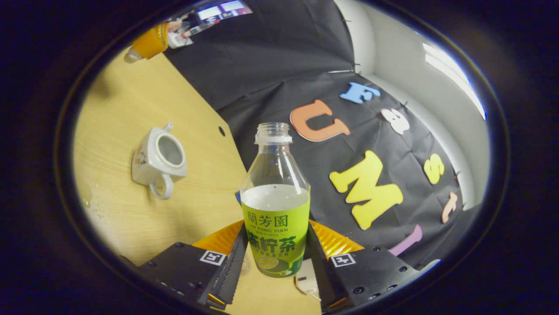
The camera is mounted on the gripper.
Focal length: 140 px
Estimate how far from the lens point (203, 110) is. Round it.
It's roughly 47cm from the lens.

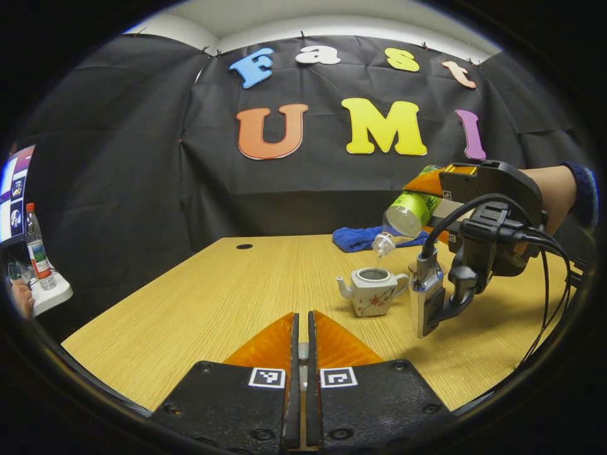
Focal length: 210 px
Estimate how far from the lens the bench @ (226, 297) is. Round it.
It's roughly 28cm from the lens.

